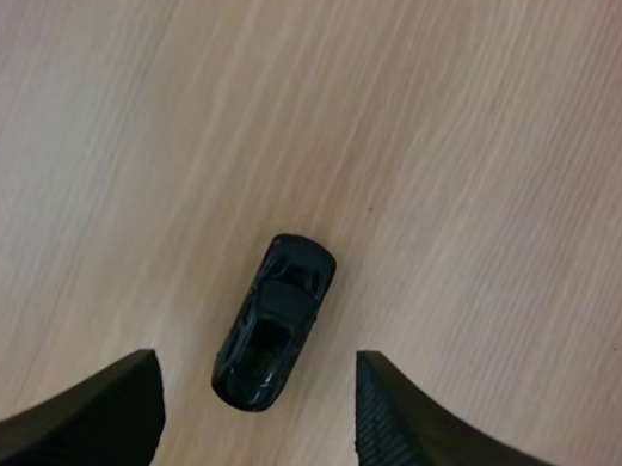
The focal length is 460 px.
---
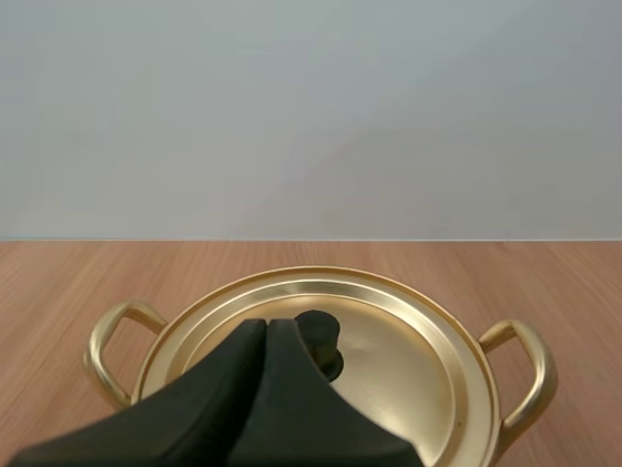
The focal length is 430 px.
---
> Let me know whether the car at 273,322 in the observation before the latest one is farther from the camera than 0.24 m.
Nope
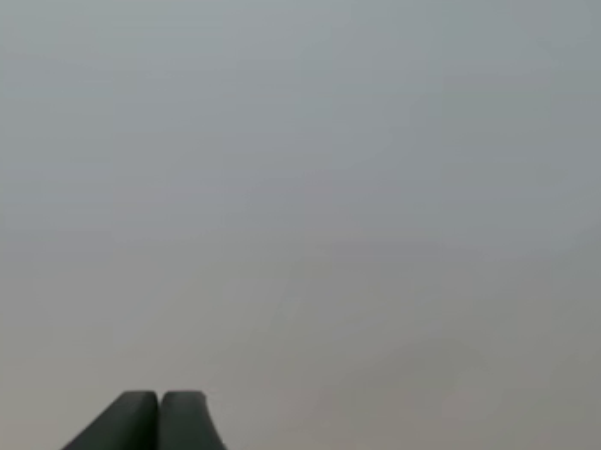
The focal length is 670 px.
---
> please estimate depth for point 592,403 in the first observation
About 0.225 m
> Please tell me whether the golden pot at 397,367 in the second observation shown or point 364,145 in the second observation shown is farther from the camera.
Point 364,145 in the second observation shown
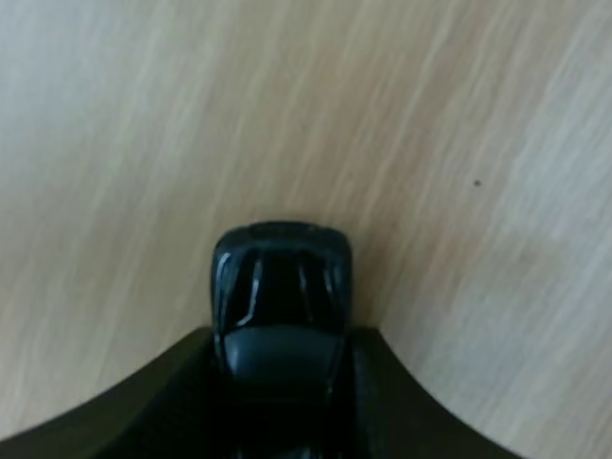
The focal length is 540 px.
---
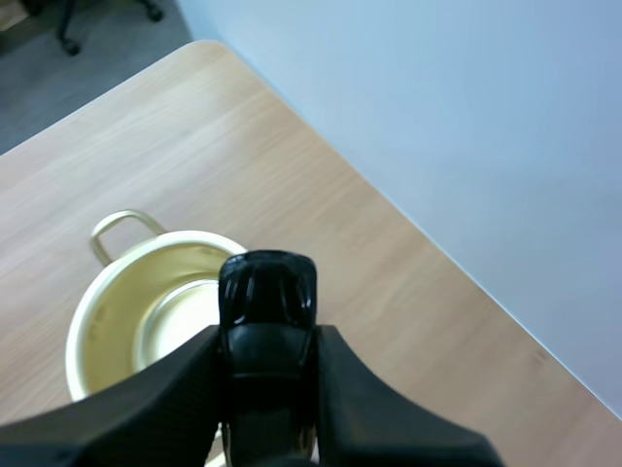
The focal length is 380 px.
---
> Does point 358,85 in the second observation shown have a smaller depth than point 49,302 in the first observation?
Nope
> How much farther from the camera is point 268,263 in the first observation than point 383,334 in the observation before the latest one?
0.069 m
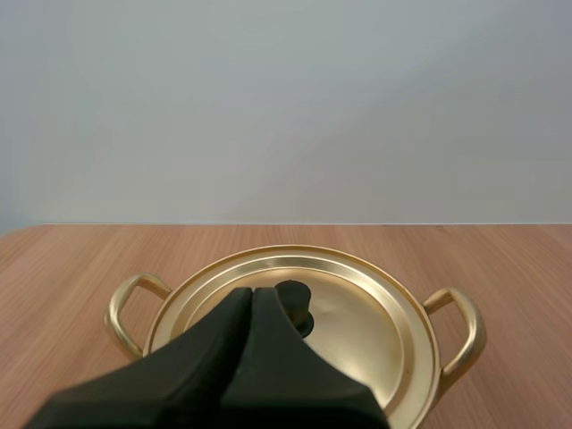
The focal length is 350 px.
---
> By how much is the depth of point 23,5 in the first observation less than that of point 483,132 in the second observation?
0.190 m
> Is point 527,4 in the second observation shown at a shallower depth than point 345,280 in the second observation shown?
Nope
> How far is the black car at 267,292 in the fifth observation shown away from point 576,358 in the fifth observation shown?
About 0.296 m
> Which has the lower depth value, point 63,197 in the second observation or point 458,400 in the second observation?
Point 458,400 in the second observation
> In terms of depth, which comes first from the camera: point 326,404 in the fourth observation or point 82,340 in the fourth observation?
Point 326,404 in the fourth observation
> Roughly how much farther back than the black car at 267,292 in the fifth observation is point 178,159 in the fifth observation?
About 0.334 m
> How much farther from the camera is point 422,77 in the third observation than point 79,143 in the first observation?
0.171 m
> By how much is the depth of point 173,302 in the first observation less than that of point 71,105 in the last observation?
0.161 m
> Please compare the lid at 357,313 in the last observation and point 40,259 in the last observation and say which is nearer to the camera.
The lid at 357,313 in the last observation
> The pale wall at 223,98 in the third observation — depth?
About 0.368 m
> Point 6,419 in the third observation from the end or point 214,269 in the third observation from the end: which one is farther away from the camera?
Point 6,419 in the third observation from the end
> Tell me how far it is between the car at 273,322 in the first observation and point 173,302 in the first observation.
About 0.052 m
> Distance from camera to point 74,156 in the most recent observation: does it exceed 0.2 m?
Yep
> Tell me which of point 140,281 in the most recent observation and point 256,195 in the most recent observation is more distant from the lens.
Point 256,195 in the most recent observation
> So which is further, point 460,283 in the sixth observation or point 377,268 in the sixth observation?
Point 460,283 in the sixth observation
